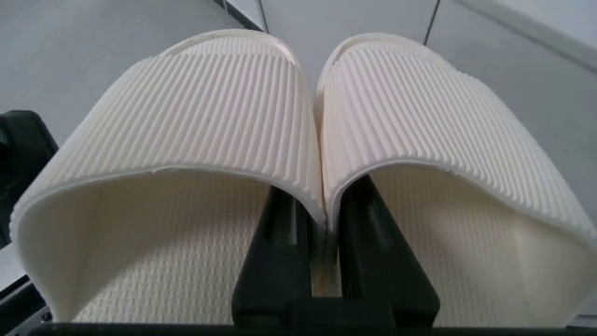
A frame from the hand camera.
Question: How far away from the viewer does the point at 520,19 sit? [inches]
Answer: The point at 520,19 sits about 8.5 in away.

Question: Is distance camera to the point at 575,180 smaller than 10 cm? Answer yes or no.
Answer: no

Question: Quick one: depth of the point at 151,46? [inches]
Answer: Roughly 55.9 in.

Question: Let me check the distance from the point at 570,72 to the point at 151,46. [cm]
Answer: Just about 157.3 cm.

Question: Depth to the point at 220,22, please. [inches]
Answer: Close to 54.5 in.

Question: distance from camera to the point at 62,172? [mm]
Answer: 89 mm.

